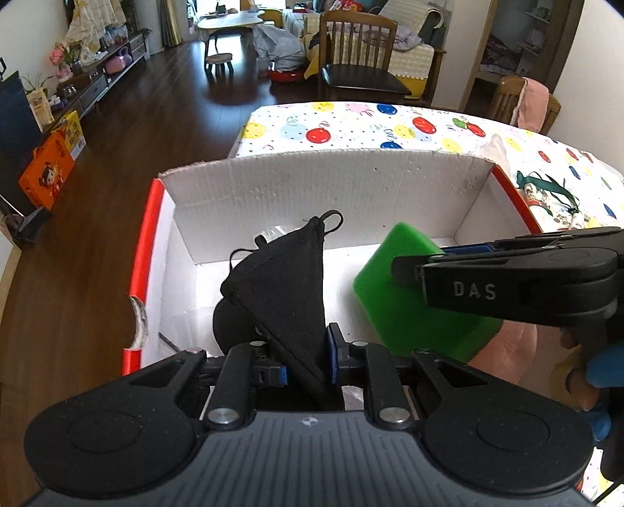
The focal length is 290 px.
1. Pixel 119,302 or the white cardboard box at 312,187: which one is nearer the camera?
The white cardboard box at 312,187.
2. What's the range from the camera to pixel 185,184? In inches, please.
7.3 inches.
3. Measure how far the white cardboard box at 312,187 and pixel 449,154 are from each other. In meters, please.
0.115 meters.
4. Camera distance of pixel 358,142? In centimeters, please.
38.7 centimeters.
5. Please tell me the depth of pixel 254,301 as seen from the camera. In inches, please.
4.3 inches.
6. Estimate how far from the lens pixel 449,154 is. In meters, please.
0.205 meters.
